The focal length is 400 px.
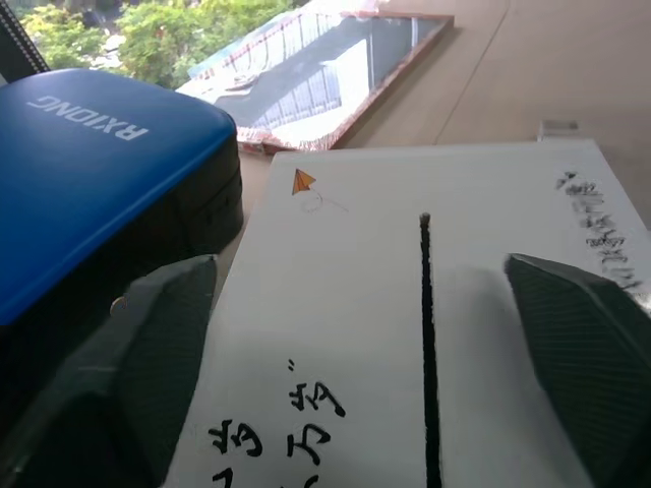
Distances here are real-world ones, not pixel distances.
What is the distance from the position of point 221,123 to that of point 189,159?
0.147 ft

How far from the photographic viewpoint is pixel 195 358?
0.084m

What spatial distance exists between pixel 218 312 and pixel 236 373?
22mm

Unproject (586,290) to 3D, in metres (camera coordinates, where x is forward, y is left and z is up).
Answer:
(0.070, -0.046, -0.008)

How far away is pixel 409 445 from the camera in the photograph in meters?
0.078

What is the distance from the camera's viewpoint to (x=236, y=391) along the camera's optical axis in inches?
3.57

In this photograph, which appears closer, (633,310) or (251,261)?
(633,310)

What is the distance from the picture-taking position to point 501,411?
8.2 centimetres

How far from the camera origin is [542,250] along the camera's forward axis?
0.108 meters

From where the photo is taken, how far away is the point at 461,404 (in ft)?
0.275

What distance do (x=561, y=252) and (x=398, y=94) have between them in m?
0.408

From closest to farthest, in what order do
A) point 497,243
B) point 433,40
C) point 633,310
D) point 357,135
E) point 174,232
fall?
point 633,310
point 497,243
point 174,232
point 357,135
point 433,40

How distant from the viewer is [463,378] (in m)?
0.088

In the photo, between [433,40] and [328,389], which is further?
[433,40]

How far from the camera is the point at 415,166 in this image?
0.469 ft

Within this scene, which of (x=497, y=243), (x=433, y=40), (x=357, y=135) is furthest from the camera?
(x=433, y=40)

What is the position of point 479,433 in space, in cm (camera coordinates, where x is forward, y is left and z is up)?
(7.9, -3.1, -3.8)

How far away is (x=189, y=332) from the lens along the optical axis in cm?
8.2

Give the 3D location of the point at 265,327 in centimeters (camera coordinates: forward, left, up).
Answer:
(10.3, 1.6, -2.2)

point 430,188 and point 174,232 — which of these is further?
point 174,232

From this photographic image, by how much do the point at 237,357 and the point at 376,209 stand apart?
0.208 ft

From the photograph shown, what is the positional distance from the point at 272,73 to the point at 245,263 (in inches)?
18.54

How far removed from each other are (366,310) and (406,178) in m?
0.057
